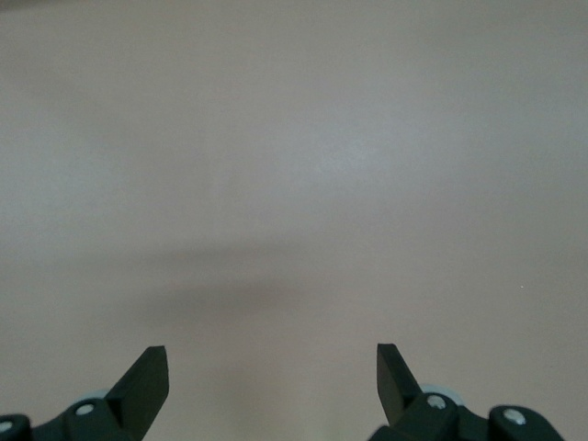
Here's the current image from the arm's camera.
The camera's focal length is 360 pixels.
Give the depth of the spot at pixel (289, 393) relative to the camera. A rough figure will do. 27 inches.
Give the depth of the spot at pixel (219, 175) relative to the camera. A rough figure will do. 26 inches.
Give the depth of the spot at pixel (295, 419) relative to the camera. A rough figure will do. 27 inches.
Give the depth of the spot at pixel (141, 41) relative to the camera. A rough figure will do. 25 inches.
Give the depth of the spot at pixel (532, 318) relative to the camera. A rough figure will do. 26 inches.
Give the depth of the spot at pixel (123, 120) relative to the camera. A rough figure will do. 25 inches.
